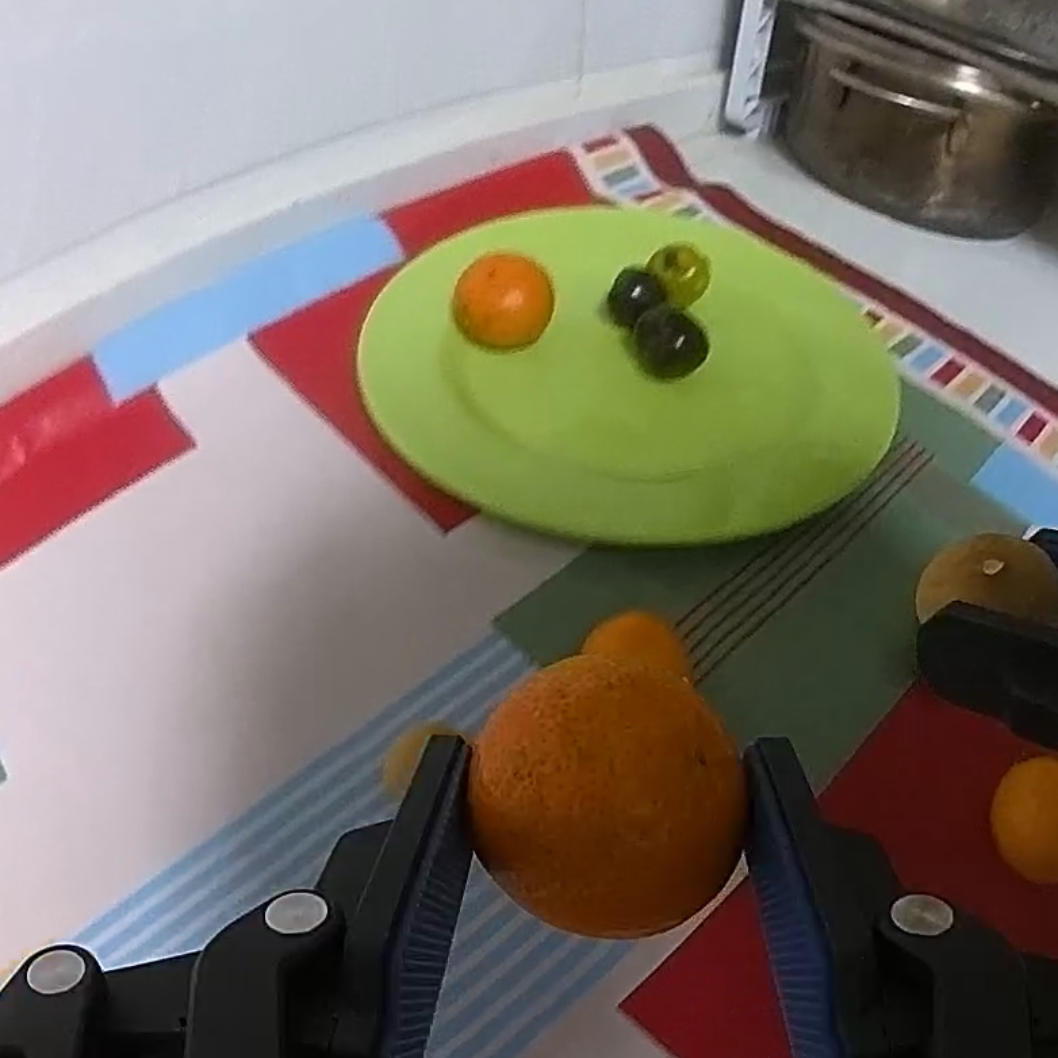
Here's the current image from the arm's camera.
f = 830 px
The green plate is at a depth of 309 mm.
Between the large orange at (605, 786) and the steel pot at (913, 133), the greater distance from the camera belongs to the steel pot.
The estimated width of the large orange at (605, 786) is 36 mm.
A string stretched from the large orange at (605, 786) to the green plate at (552, 439) would measure 226 mm.
